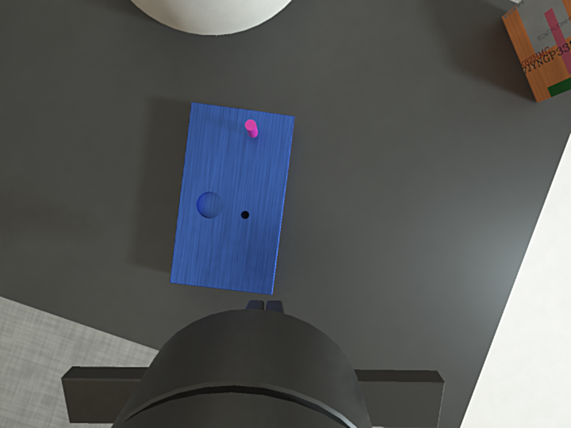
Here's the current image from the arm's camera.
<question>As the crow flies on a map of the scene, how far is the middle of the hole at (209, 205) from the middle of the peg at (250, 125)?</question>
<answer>0.060 metres</answer>
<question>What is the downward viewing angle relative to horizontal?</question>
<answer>88°</answer>
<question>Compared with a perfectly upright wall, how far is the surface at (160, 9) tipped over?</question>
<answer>4°</answer>
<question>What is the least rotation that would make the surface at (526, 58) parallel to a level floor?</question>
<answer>90°</answer>
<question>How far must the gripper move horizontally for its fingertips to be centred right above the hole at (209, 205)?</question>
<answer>0.067 metres</answer>
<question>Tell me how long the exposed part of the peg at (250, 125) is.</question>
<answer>0.019 metres</answer>
